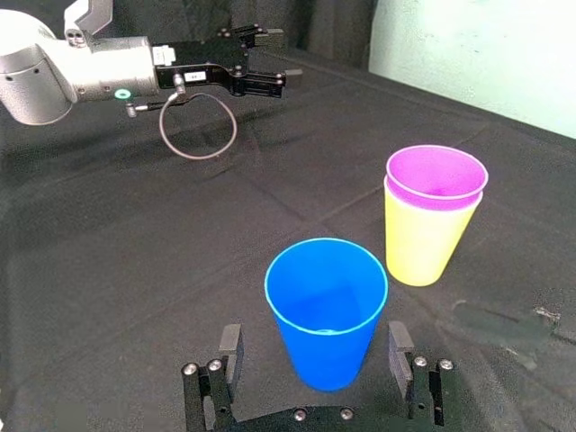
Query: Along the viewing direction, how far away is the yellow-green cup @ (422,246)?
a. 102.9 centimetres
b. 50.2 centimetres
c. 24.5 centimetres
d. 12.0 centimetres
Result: c
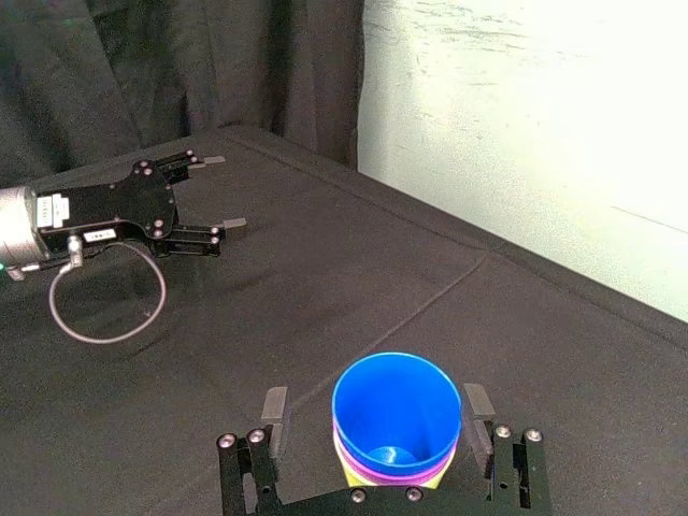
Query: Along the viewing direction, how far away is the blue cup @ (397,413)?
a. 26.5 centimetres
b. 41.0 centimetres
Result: a
